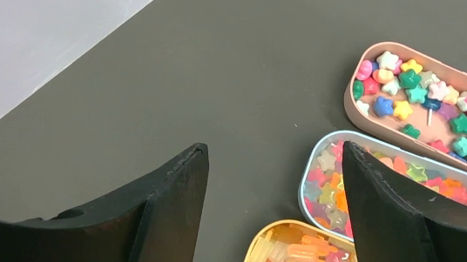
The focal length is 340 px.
Where's the pink tray located at (x=384, y=128) relative to the claw, left or right?
Right.

What depth would a depth sensor at the camera report for the pink tray located at (x=384, y=128) in inches?
13.7 inches.

